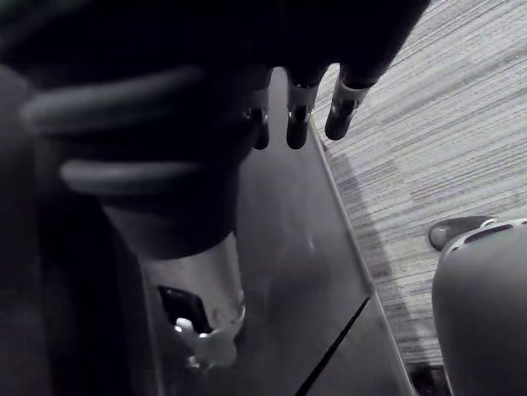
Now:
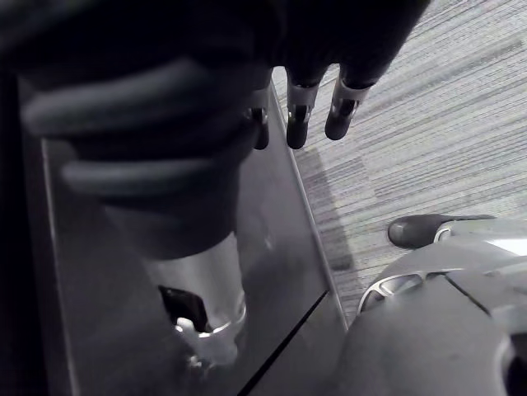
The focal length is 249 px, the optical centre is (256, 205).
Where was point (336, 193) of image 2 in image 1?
[368, 198]
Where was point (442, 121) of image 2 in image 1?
[481, 118]
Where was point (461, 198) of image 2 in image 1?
[508, 198]
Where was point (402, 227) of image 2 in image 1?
[444, 230]
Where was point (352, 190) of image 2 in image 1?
[386, 194]
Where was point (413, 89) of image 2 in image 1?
[446, 88]
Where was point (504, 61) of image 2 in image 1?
out of view
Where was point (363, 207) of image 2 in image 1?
[399, 211]
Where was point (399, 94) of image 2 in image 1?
[431, 94]
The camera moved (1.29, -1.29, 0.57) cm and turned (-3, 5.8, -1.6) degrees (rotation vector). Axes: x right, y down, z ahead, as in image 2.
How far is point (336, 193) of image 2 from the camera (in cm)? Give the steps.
Same point in image 1: (368, 198)
Lens distortion: small
With the camera's turn undone = (368, 198) rotated by (3, -5.8, 1.6) degrees = (339, 188)
Parallax in y = 188 - 193 = -5 px, too small to triangulate
Depth by eye ≈ 65.8 cm
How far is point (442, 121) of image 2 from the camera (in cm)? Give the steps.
Same point in image 1: (481, 118)
Lens distortion: small
With the camera's turn undone = (481, 118) rotated by (3, -5.8, 1.6) degrees = (445, 116)
Parallax in y = 116 - 121 = -5 px, too small to triangulate
Depth by eye ≈ 56.1 cm
